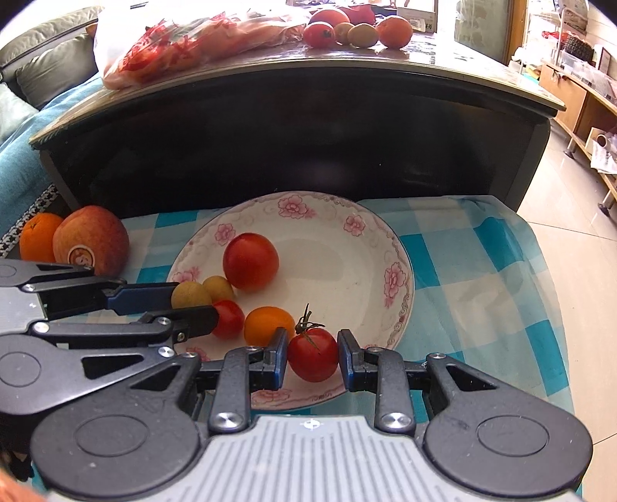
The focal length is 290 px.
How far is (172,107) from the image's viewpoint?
204 millimetres

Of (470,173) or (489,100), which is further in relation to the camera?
(470,173)

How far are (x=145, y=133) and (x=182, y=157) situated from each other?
4.8cm

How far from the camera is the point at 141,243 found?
0.891 ft

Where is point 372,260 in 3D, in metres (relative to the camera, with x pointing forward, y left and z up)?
(0.213, -0.045, 0.007)

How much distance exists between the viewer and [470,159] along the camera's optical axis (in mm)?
225

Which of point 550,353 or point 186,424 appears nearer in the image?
point 186,424

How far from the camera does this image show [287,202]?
245mm

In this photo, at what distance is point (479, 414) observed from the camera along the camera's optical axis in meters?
0.05

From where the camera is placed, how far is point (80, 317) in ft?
0.71

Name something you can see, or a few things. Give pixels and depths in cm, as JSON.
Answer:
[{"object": "checked cloth", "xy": [482, 278], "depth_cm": 20.5}, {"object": "flowered plate", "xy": [397, 278], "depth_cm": 18.7}, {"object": "stemmed tomato", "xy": [312, 357], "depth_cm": 12.3}]

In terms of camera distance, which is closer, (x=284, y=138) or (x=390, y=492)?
(x=390, y=492)

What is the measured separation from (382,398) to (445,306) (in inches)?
6.09

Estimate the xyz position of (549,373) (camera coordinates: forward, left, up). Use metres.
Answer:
(0.141, -0.167, -0.074)

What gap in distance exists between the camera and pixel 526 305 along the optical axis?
0.18m

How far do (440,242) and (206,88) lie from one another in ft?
0.78

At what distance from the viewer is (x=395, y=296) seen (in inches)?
7.17

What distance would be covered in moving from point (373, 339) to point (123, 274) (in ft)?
0.80
